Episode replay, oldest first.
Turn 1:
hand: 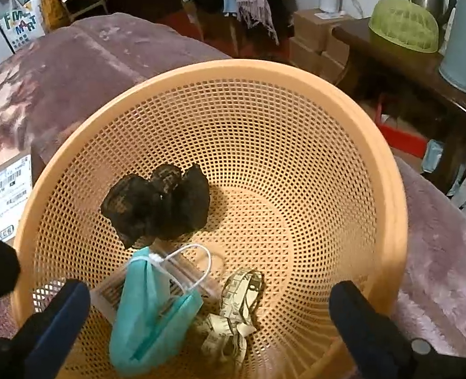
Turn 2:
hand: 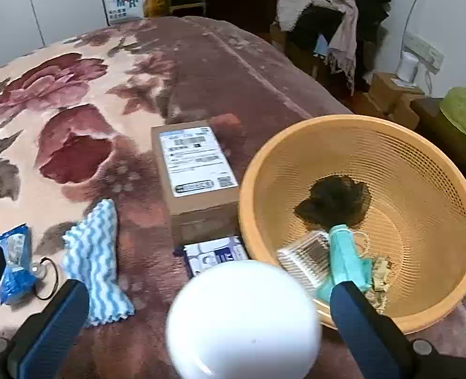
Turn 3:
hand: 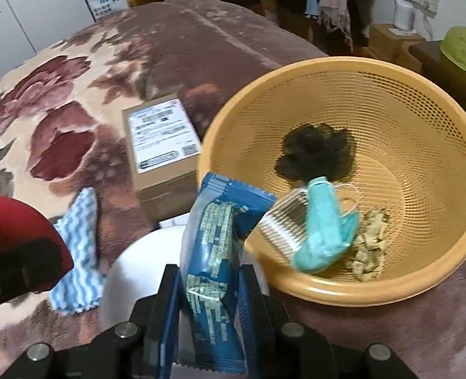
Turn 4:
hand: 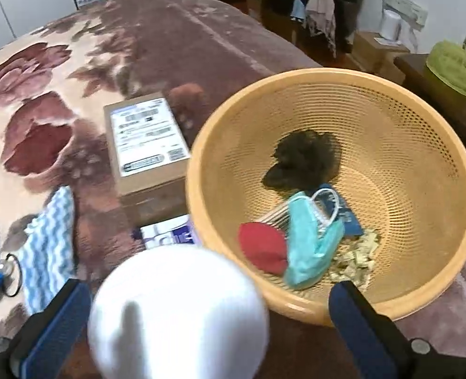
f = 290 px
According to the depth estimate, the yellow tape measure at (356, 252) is 25.4 centimeters from the camera.
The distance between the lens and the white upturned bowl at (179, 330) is 13.0 centimeters.
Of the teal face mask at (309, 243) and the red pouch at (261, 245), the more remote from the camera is the red pouch.
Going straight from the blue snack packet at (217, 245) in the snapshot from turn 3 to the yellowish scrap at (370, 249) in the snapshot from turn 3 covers 19.9 centimeters.
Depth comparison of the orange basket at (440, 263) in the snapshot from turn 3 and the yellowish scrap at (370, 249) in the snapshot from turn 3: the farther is the yellowish scrap.
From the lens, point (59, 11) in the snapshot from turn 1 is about 117.3 centimeters away.
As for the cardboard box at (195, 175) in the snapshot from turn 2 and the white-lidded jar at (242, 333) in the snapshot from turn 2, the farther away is the cardboard box.
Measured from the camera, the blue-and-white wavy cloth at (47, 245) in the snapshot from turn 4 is 26.8 centimeters away.
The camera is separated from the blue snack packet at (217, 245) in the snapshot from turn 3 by 10.3 centimeters.
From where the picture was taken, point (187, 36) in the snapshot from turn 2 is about 78.2 centimeters away.
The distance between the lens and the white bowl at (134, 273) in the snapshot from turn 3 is 15.7 centimeters.
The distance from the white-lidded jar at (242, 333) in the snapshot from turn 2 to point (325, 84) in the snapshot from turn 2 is 163.5 centimeters.
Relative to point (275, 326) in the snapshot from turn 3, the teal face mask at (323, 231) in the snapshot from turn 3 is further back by 13.6 centimeters.
